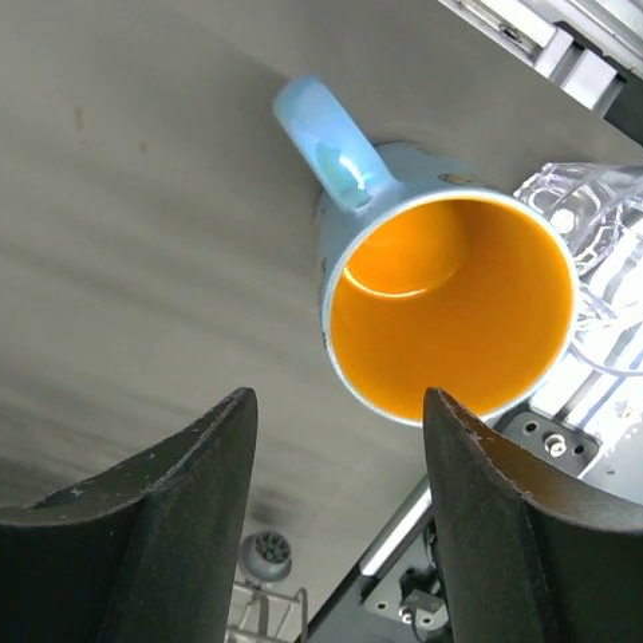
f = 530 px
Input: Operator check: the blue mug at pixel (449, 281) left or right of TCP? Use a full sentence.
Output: In the photo, the blue mug at pixel (449, 281) is found to the right of the gripper.
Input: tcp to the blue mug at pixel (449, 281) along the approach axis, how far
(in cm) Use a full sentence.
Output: The blue mug at pixel (449, 281) lies ahead of the gripper tips, along the gripper axis, by 11.4 centimetres.
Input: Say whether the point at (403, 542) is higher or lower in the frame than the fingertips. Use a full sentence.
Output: The point at (403, 542) is lower in the frame.
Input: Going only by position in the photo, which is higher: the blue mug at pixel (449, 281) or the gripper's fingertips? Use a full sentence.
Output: The blue mug at pixel (449, 281) is higher in the photo.
